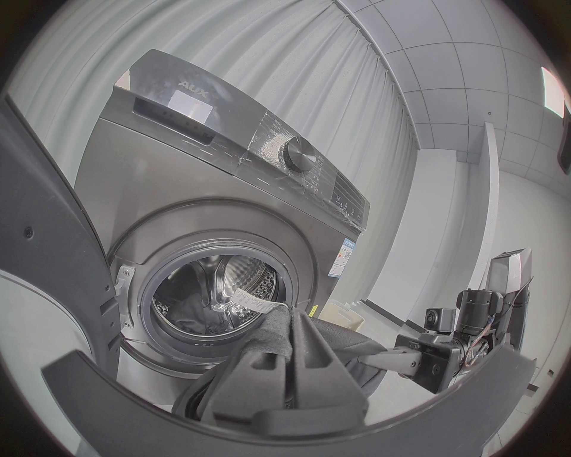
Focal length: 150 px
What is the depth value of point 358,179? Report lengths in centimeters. ~121.5cm
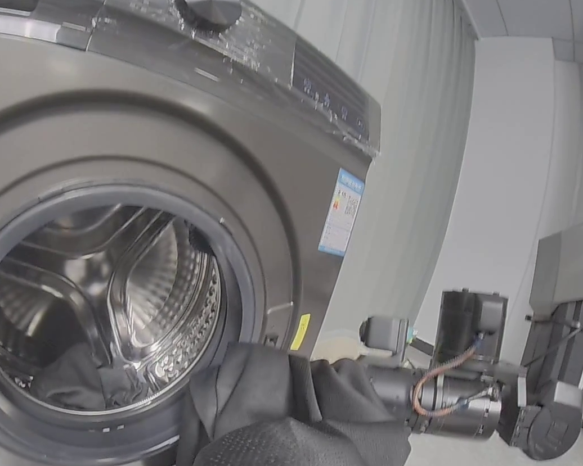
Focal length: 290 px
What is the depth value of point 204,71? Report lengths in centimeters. ~24.0cm
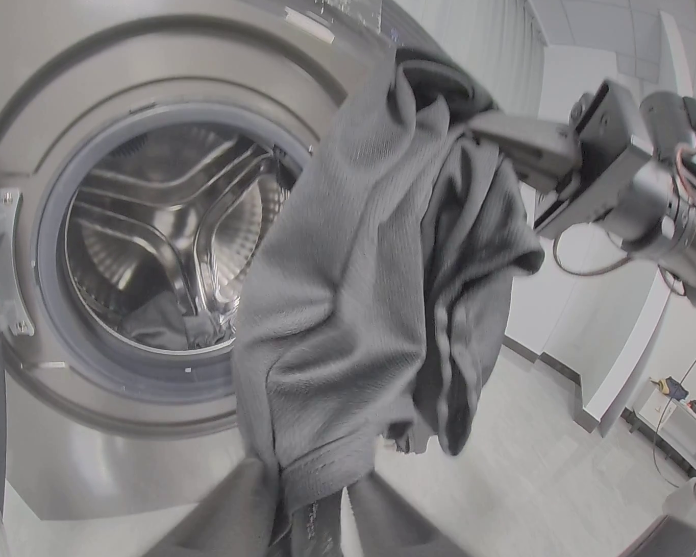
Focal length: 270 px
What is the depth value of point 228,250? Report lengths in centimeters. ~52.9cm
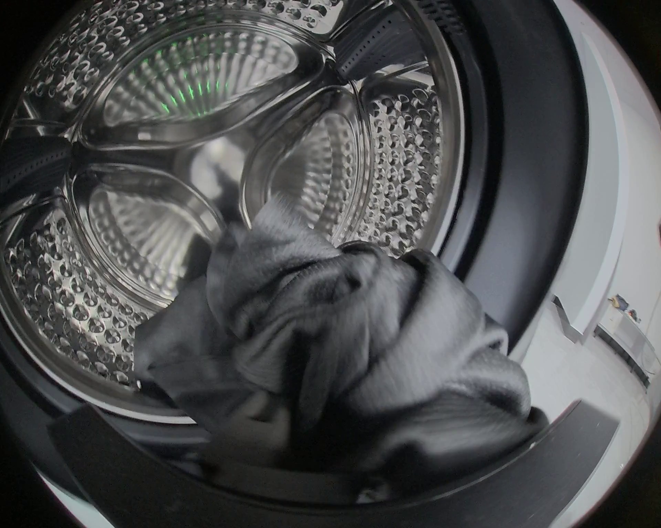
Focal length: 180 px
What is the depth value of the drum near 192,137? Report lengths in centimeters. ~15.6cm
